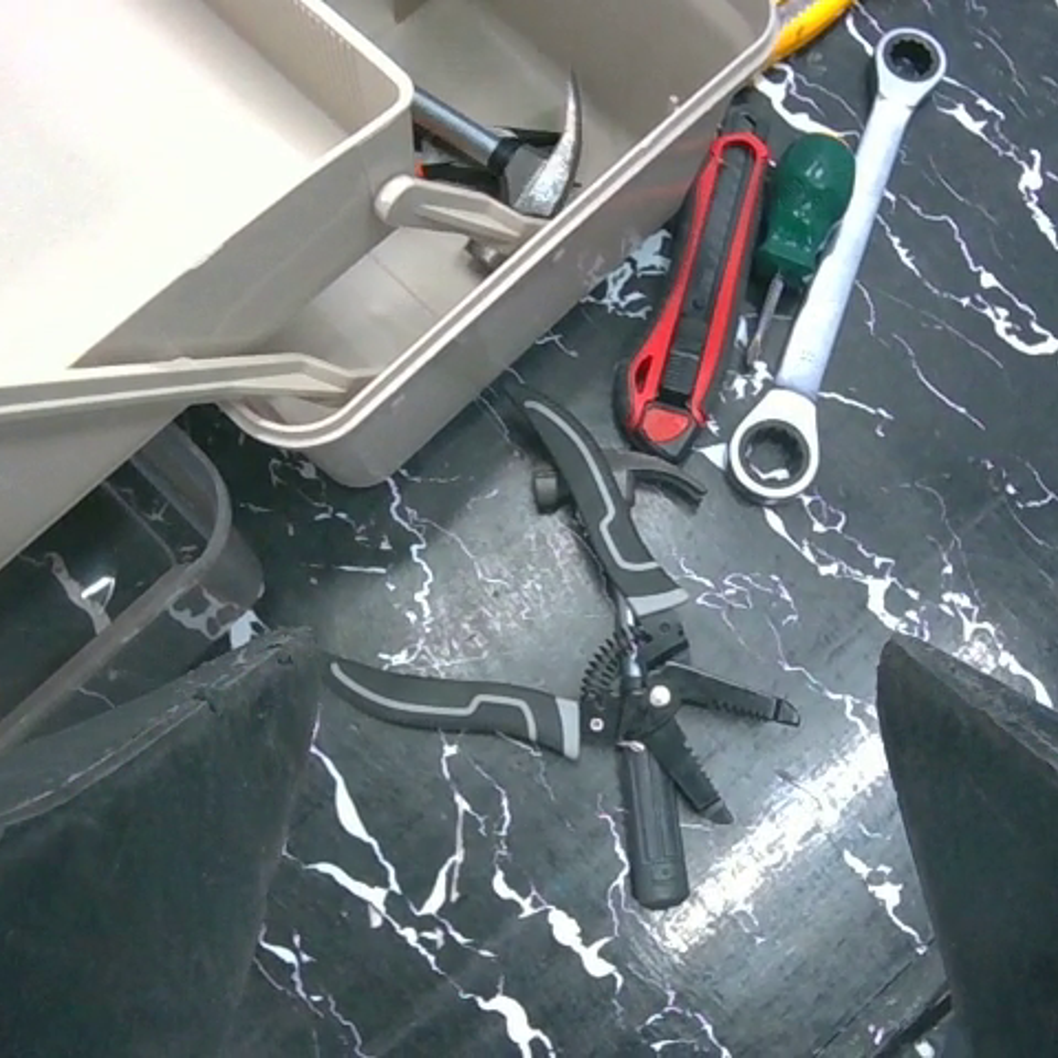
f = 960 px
What's the spatial distance between the green screwdriver at (810, 181) and the silver wrench at (909, 56), in metres?
Answer:
0.108
Width of the red utility knife please. [metres]
Answer:
0.030
Range to the silver wrench, in metres?
Answer:
0.427
